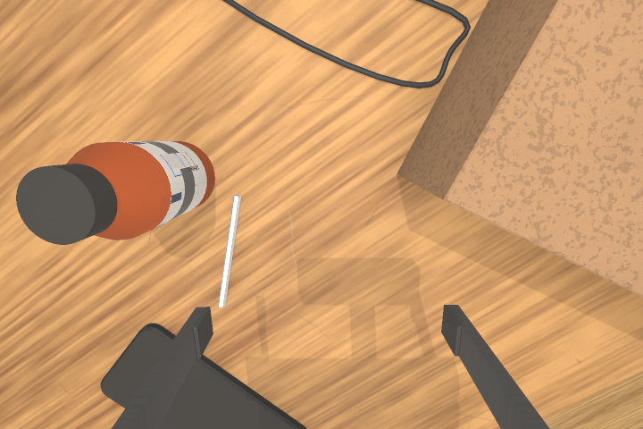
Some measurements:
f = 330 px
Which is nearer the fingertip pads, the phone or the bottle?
bottle
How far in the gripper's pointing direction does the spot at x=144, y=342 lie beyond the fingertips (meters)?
0.087
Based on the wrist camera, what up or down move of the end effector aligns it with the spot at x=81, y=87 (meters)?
0.102 up
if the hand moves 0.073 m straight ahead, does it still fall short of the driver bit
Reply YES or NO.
YES
